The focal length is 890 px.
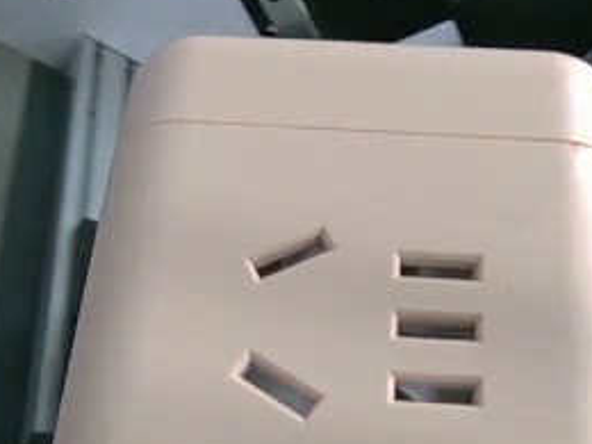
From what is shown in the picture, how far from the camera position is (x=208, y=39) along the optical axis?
10.2cm

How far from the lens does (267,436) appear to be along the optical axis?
0.077m

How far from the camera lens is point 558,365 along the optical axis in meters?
0.080

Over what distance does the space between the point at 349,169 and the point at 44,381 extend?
48.9cm

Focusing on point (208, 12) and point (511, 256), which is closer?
point (511, 256)

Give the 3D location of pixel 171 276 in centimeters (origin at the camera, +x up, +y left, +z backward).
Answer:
(-0.5, 1.2, -8.6)

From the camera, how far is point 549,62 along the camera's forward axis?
9.9 cm

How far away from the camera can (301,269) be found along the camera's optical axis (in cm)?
8.6

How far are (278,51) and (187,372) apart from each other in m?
0.038

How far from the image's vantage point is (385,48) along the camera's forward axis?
100 millimetres

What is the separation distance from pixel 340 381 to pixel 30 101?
26.15 inches

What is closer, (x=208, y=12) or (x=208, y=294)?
(x=208, y=294)

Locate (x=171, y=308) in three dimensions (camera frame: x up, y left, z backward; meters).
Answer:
(-0.008, 0.012, -0.084)

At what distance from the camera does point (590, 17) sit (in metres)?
0.234

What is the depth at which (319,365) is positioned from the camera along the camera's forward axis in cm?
8.1

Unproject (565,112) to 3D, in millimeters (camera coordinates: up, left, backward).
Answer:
(11, -29, -95)

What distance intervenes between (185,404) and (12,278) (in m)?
0.534

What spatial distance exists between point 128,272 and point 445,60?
4.1 centimetres

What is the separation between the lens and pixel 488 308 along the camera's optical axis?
8.3 centimetres

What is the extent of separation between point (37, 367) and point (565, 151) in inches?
19.89
